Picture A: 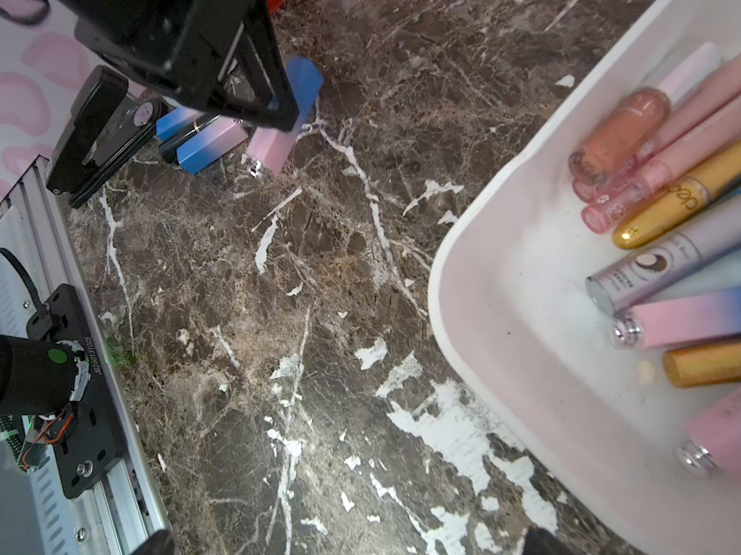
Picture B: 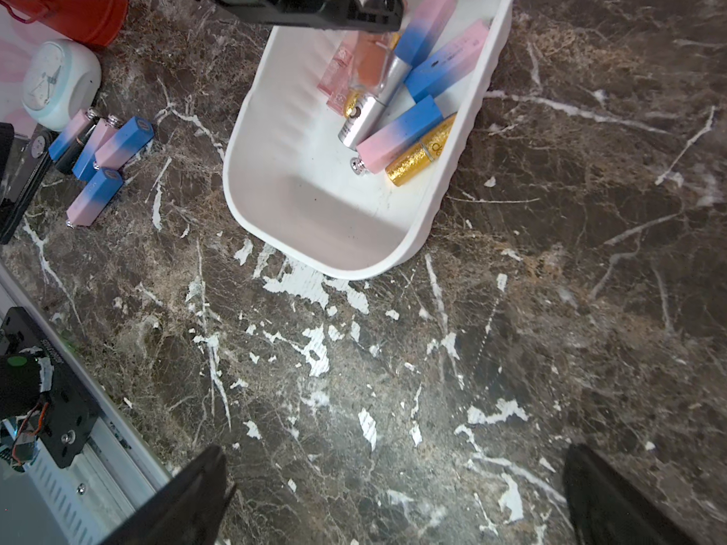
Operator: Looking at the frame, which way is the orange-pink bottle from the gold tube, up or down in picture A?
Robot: Up
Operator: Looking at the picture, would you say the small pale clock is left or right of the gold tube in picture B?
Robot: Left
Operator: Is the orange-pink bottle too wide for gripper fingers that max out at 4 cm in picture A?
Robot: Nope
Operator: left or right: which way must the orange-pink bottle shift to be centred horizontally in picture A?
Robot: Left
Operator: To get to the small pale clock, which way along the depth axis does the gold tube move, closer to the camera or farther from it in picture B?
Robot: Farther
